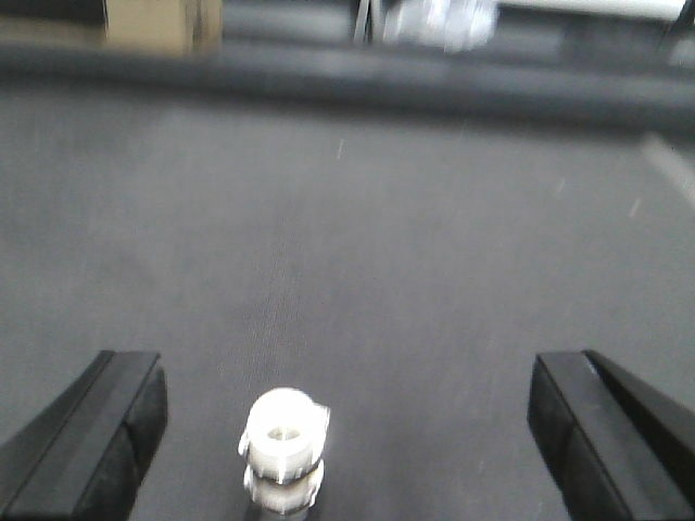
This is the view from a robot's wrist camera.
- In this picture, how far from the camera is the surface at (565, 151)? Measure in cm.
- About 86.7 cm.
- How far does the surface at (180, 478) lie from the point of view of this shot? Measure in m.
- About 0.393 m.
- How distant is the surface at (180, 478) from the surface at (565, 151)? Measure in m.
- About 0.739 m.
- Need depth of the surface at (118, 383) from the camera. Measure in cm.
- About 9.7 cm.
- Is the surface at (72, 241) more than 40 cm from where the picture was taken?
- Yes.
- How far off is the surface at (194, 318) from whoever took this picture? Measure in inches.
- About 20.3 in.
